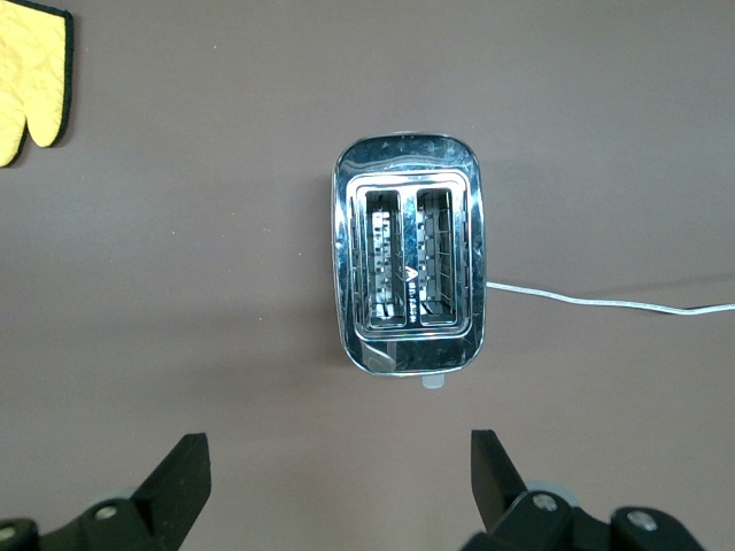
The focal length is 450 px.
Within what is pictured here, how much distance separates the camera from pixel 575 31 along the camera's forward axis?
601mm

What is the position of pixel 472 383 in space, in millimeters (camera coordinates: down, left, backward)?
(156, -149, -648)

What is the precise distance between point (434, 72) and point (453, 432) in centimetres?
51.3

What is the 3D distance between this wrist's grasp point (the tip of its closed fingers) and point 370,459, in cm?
54.0

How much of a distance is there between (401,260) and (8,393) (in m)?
0.627

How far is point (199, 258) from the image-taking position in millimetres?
632

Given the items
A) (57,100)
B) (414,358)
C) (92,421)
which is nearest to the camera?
(414,358)

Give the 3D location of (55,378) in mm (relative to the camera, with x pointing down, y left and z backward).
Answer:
(149, 463, -648)

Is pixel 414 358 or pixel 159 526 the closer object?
pixel 159 526

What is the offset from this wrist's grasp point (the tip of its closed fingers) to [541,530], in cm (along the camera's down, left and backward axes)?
(-0.5, -4.8, 6.9)

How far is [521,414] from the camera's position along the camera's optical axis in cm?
65.2

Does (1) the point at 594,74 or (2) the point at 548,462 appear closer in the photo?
(1) the point at 594,74

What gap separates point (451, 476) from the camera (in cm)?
66.2

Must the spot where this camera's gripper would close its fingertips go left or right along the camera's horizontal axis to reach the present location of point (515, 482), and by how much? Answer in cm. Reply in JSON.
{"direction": "right", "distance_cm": 4.9}

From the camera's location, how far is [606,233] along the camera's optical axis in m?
0.626

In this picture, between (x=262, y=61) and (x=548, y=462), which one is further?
(x=548, y=462)

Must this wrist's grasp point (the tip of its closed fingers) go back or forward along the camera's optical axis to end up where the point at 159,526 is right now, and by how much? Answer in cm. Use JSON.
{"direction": "back", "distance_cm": 4.7}

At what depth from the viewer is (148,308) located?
63.8 centimetres

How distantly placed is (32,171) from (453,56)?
608mm

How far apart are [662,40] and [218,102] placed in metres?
0.614

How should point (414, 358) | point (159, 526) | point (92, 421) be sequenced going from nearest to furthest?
point (159, 526), point (414, 358), point (92, 421)

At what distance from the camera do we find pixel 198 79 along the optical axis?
1.998 feet

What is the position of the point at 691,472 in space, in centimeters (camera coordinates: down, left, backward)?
(29.2, -48.2, -65.9)

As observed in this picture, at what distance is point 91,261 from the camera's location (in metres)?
0.631

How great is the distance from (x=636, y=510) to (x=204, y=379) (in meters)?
0.635

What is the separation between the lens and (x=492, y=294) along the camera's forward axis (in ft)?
2.083

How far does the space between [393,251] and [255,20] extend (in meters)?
0.392
